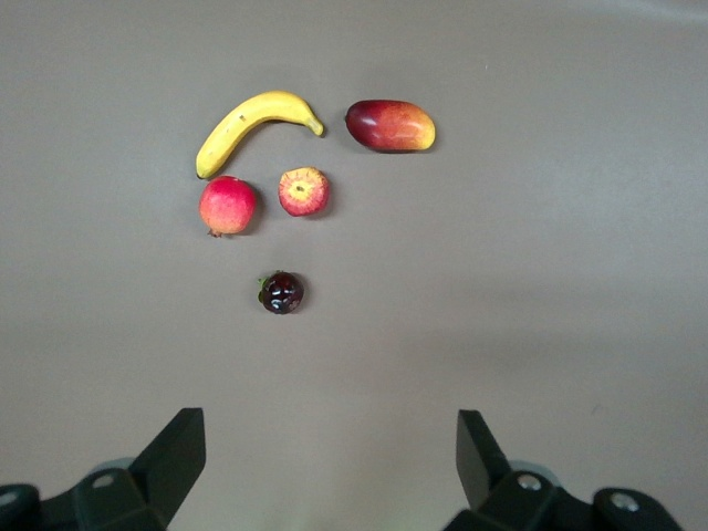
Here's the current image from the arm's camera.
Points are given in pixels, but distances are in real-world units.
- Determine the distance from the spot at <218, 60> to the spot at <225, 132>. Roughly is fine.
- ~12 centimetres
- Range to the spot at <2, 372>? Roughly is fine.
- ~68 centimetres
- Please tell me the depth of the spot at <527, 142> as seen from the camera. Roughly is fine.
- ~60 centimetres
